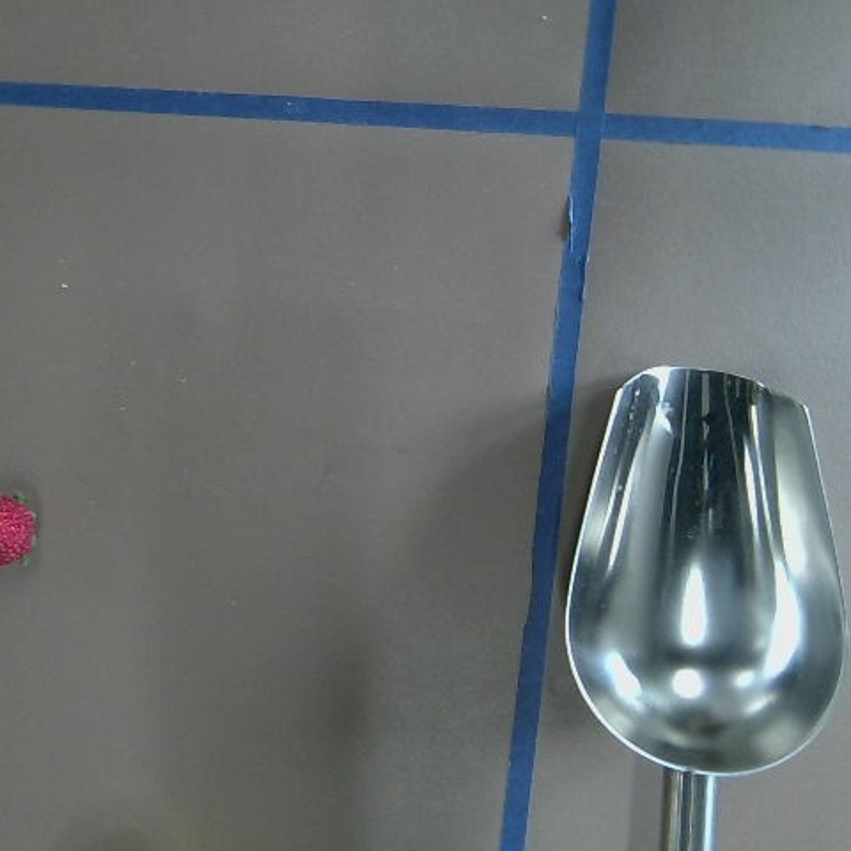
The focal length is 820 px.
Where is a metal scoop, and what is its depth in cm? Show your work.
Position in the image: (706, 616)
Edge pixels: (566, 608), (843, 608)
Apparent size = 843 - 566 = 277 px
Physical size ≈ 9.7 cm
Distance from the camera = focal length · physical size / apparent size = 820 · 9.7 / 277 = 28.7 cm
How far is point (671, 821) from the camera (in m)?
0.322
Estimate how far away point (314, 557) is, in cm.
34.6
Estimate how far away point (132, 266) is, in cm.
35.0
